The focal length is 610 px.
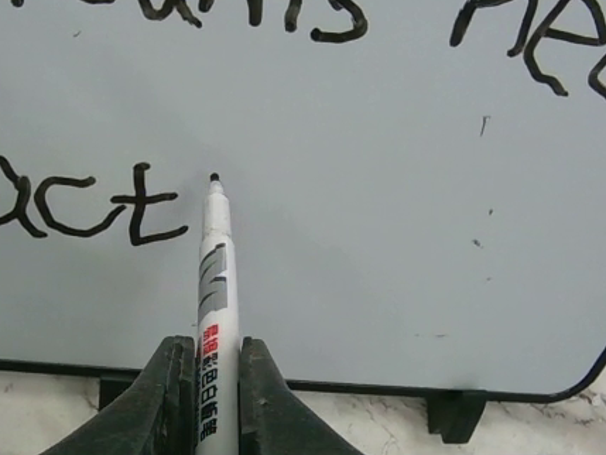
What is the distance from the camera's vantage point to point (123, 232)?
209 millimetres

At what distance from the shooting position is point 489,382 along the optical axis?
0.908ft

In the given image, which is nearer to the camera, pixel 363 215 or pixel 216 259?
pixel 216 259

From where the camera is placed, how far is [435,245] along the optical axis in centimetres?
22.8

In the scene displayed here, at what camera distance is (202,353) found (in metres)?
0.14

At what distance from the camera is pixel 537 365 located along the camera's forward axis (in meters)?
0.28

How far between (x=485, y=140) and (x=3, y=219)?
163mm

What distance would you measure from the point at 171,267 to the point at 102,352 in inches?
1.98

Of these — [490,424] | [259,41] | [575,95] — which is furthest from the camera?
[490,424]

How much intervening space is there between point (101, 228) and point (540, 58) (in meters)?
0.15

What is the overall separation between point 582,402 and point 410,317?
157 millimetres

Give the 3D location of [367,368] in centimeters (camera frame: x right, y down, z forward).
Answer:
(2.7, 5.9, 25.6)

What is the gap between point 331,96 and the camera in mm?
194

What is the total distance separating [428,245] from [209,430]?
133 millimetres

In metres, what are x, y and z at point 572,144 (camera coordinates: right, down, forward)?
(0.090, -0.027, 0.217)

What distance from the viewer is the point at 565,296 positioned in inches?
10.09

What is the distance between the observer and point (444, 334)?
252 millimetres

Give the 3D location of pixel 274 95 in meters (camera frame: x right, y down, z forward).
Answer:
(-0.009, -0.040, 0.191)

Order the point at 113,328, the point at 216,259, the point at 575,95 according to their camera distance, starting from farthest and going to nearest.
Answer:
the point at 113,328 > the point at 575,95 > the point at 216,259

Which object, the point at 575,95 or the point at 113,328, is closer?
the point at 575,95

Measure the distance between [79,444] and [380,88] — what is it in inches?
5.79

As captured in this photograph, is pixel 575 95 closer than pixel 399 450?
Yes

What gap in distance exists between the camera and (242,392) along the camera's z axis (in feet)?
0.35
